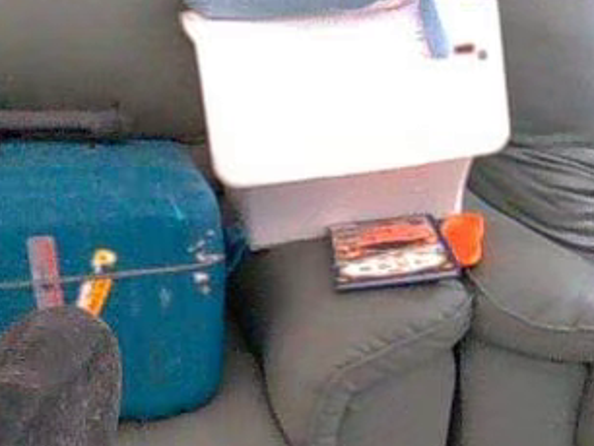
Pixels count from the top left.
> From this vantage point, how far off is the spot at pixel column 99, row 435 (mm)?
92 mm
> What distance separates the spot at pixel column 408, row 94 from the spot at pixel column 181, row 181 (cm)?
29.5 cm
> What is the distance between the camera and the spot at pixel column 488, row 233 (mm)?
1002 mm
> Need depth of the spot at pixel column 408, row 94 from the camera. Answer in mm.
952 mm
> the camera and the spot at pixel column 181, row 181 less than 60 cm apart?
no
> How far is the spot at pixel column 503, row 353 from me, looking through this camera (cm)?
89.1 cm
